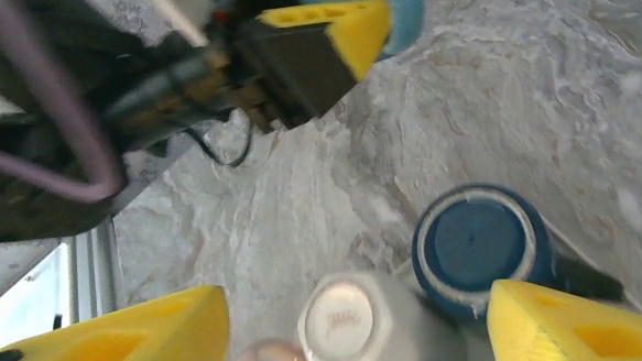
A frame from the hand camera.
Which way, right or left, should the dark blue mug near [479, 245] be pushed, as seen from the camera, to bring it to the middle of the picture? Answer: left
Which direction, right or left, is a sideways-moving arm going if it passes over the white mug near [358, 318] before the dark blue mug near [479, 245]? Answer: right
